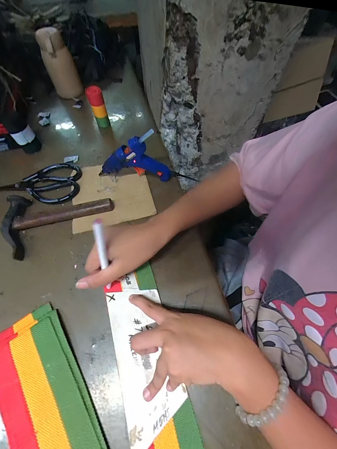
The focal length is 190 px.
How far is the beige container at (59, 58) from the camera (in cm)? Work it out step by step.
Opposite edges: (44, 27), (74, 99)
Real size ~ 20.4 cm
Apparent size = sqrt((74 - 44)**2 + (99 - 27)**2) = 78 px
Depth = focal length * real size / apparent size = 190 * 20.4 / 78 = 49.7 cm
